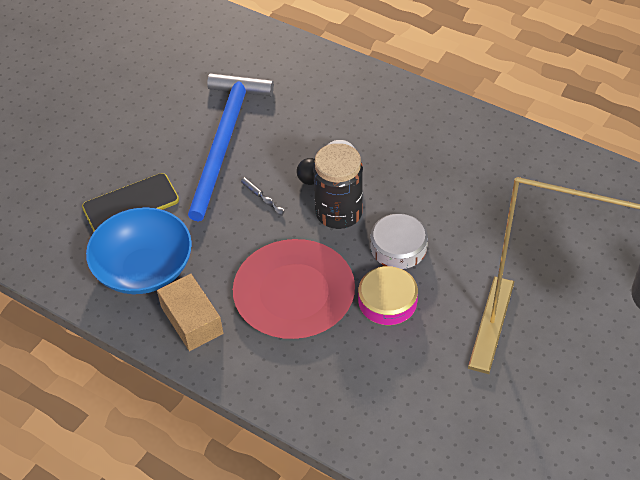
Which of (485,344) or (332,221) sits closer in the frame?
(485,344)

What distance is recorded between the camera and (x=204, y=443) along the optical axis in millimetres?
2292

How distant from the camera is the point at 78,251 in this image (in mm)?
1618

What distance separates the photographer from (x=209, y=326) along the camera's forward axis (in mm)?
1484

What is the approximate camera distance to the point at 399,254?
1.55 meters

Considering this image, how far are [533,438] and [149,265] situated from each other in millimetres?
613

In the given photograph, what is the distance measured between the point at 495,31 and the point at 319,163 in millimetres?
1694

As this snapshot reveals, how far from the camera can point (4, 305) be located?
2.53 meters

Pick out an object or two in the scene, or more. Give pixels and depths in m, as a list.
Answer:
- phone [131,198]: 1.670 m
- bowl [139,250]: 1.610 m

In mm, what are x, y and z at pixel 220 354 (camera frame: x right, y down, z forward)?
(-140, 161, 1496)

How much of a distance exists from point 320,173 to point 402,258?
0.567ft

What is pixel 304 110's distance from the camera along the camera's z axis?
1791 millimetres

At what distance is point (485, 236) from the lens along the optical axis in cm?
161.2

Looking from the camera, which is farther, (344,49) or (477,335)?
(344,49)

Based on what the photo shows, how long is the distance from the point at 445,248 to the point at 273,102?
1.371ft

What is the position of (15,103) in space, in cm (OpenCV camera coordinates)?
(-52.3, -23.4, 182.2)

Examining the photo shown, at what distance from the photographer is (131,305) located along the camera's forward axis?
5.094ft

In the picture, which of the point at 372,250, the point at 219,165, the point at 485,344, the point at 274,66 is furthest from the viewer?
the point at 274,66
